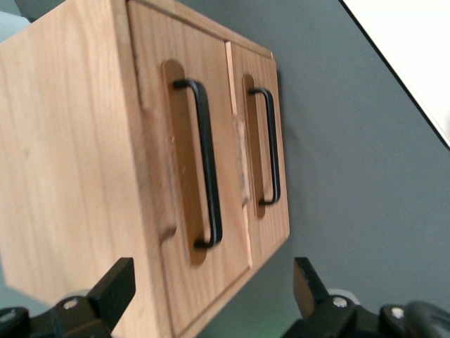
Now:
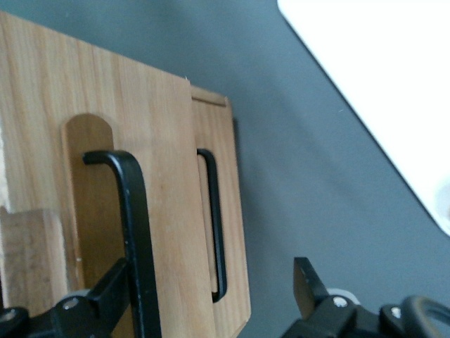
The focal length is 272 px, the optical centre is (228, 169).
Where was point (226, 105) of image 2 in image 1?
[272, 59]
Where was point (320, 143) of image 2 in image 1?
[353, 87]
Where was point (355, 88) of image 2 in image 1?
[385, 38]
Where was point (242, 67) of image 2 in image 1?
[286, 25]
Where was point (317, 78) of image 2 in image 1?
[352, 32]
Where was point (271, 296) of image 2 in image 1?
[306, 217]
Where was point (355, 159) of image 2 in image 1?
[382, 99]
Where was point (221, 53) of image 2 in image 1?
[268, 13]
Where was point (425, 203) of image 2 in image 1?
[438, 130]
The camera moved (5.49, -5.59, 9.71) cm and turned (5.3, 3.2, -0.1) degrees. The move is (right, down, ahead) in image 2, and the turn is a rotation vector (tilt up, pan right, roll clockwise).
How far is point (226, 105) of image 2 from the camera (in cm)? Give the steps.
Match in image 1: (272, 59)
Lens distortion: small
With the camera's turn undone = (272, 59) rotated by (-5.3, -3.2, 0.1) degrees = (256, 88)
Shift in x = 256 - 226 = 30 px
Pixels from centre = 256 - 228 = 28 px
Depth = (focal length × move right - pixels from centre × move ahead) / shift = (272 × 5.49 - 28 × 9.71) / 30 = (1493.28 - 271.88) / 30 = 1221.4 / 30 = 40.7 cm
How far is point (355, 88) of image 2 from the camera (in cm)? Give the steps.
Match in image 1: (385, 38)
Lens distortion: small
With the camera's turn undone = (385, 38) rotated by (-5.3, -3.2, 0.1) degrees = (360, 71)
Shift in y = 71 - 88 = -17 px
Pixels from centre = 71 - 169 = -98 px
Depth = (focal length × move down - pixels from centre × move ahead) / shift = (272 × (-5.59) - (-98) × 9.71) / (-17) = (-1520.48 - (-951.58)) / (-17) = -568.9 / (-17) = 33.5 cm
